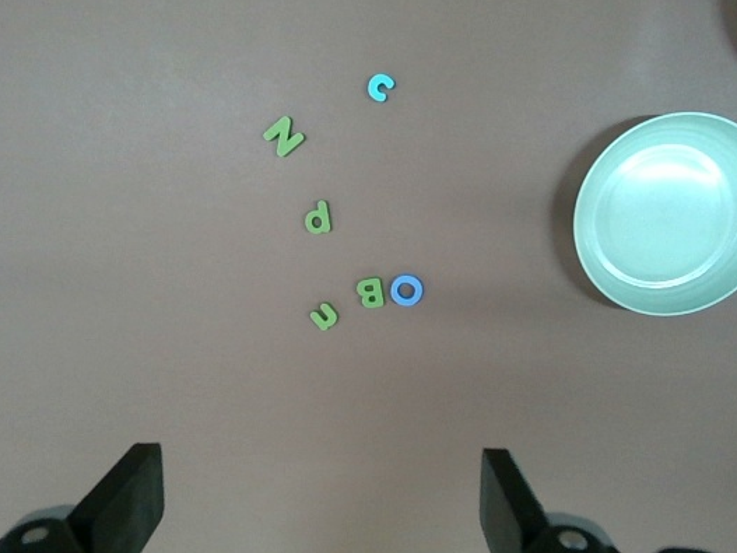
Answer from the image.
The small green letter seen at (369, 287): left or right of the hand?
Right
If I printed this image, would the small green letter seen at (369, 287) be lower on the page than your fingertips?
No
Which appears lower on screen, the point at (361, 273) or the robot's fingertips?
The robot's fingertips
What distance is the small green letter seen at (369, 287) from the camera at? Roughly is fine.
Around 57 centimetres
